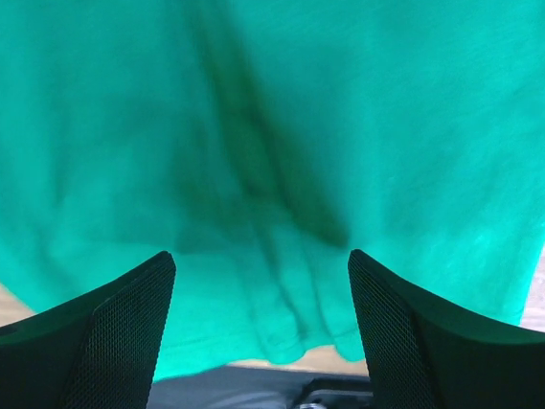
the point at (39, 269) distance to camera = 6.5 in
closer one (the point at (264, 284), the point at (42, 67)) = the point at (42, 67)
the point at (417, 121) compared to the point at (136, 306), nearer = the point at (136, 306)
estimated depth of the point at (389, 140) = 5.3 in
depth of the point at (68, 11) = 3.9 in
Euclidean the point at (42, 67)–the point at (417, 121) = 4.7 in
direct distance the point at (68, 11)–the point at (39, 269) = 4.5 in
